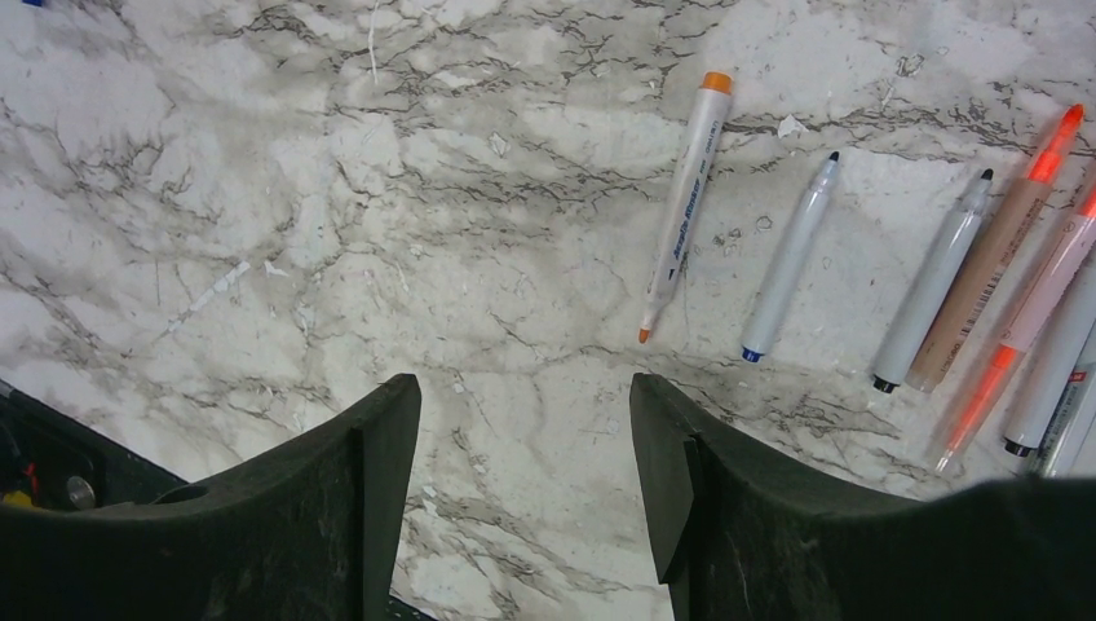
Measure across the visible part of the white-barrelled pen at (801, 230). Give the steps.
Real size ≈ 8.5 cm
Edges: (749, 360), (833, 153)
Apparent size = √((833 − 749)² + (360 − 153)²) = 223 px
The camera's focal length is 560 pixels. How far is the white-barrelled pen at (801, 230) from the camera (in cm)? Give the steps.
Depth = focal length × real size ÷ apparent size = 560 × 8.5 ÷ 223 = 21.3 cm
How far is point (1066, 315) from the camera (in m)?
0.191
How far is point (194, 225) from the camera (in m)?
0.334
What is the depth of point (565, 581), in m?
0.296
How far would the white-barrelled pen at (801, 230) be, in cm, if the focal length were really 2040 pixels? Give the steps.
Depth = focal length × real size ÷ apparent size = 2040 × 8.5 ÷ 223 = 77.8 cm
